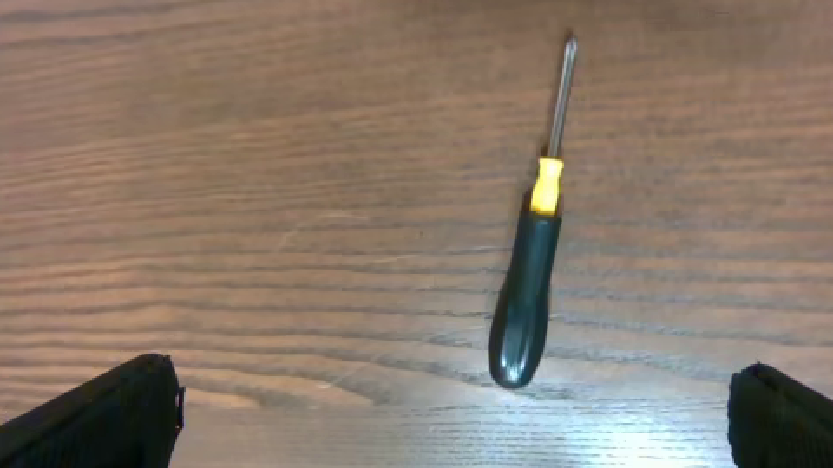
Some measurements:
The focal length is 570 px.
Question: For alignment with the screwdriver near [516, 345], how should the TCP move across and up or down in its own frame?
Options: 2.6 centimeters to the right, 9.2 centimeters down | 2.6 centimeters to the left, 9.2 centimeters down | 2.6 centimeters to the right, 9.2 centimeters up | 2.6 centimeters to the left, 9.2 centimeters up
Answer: 2.6 centimeters to the right, 9.2 centimeters down

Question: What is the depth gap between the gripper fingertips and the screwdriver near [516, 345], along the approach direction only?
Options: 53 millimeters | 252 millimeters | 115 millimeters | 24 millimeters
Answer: 115 millimeters

